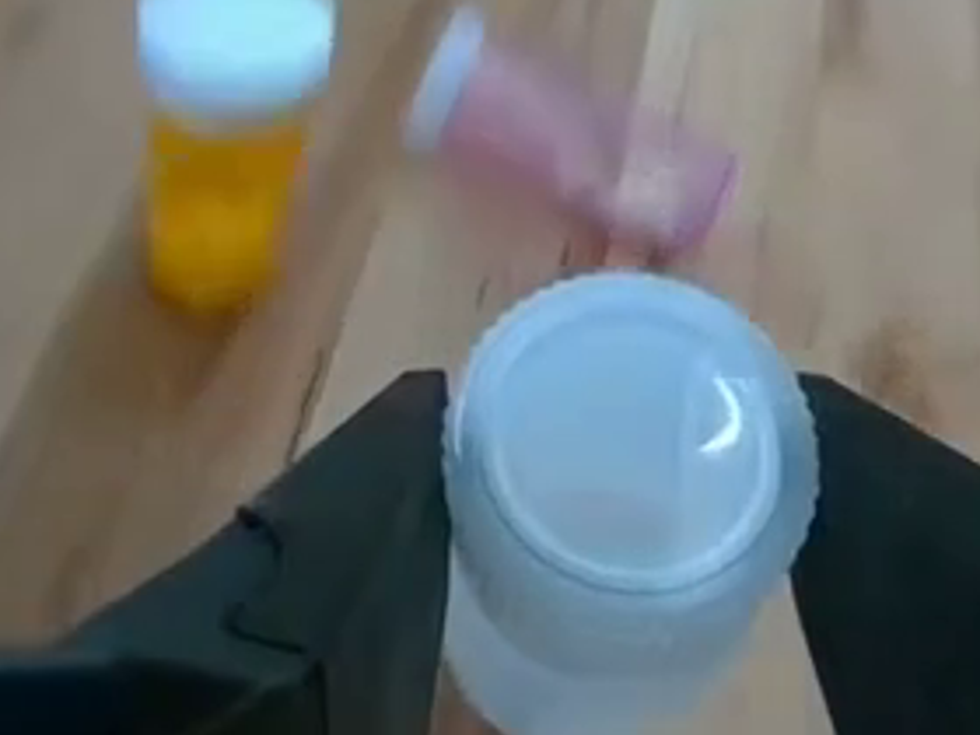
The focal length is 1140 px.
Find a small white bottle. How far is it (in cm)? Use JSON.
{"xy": [628, 491], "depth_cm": 8.8}
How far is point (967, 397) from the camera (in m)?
0.234
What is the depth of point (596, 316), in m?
0.094
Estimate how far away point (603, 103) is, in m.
0.247
